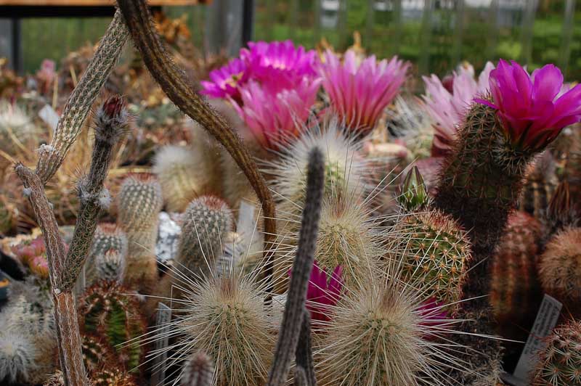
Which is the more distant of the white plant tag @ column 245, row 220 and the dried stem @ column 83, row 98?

the white plant tag

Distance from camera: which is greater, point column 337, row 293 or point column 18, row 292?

point column 18, row 292

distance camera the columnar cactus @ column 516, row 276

671 millimeters

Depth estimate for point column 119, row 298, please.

572 millimeters

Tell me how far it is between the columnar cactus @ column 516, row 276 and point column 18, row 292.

368 millimeters

